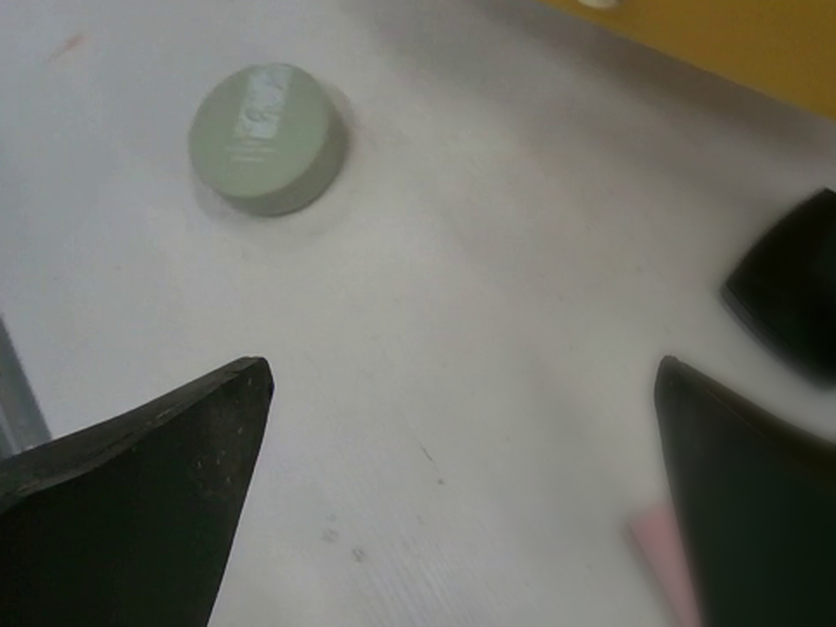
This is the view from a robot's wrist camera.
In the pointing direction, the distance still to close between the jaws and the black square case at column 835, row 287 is 3.8in.
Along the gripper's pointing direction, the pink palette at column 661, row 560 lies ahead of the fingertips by 0.3in.
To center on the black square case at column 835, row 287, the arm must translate right.
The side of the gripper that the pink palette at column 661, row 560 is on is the right.
